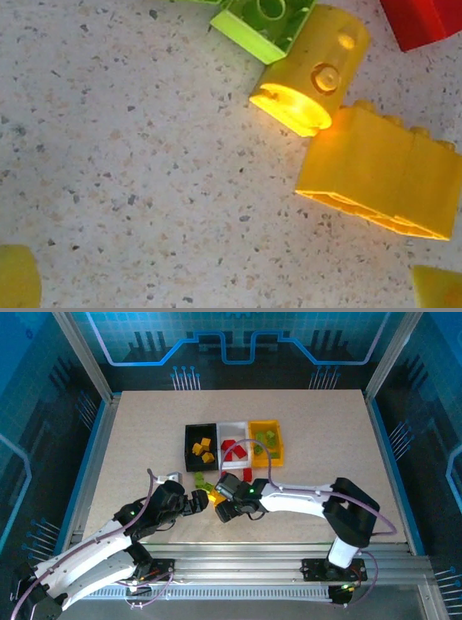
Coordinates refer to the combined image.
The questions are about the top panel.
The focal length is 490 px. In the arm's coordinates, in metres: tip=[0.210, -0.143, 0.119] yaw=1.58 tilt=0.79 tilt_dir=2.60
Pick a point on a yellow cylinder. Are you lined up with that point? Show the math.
Yellow cylinder: at (310, 74)
Spot straight below the gripper: (146, 226)
Gap right in the image ≈ 0.056 m
Gap up in the image ≈ 0.059 m
Image right, in the arm's axes = (cos(yaw), sin(yaw)) = (cos(1.58), sin(1.58)) = (-0.009, 1.000)
Image up, in the arm's axes = (-sin(yaw), cos(yaw)) = (-1.000, -0.009)
Move = gap right * image right + gap up * image up = 0.056 * (-0.009, 1.000) + 0.059 * (-1.000, -0.009) = (-0.060, 0.055) m
Goal = tip + move = (0.210, -0.143) + (-0.060, 0.055) = (0.150, -0.088) m
Length of the move = sqrt((-0.060)^2 + 0.055^2) = 0.081 m
Lined up (within 0.02 m)? 0.081 >= 0.02, so no
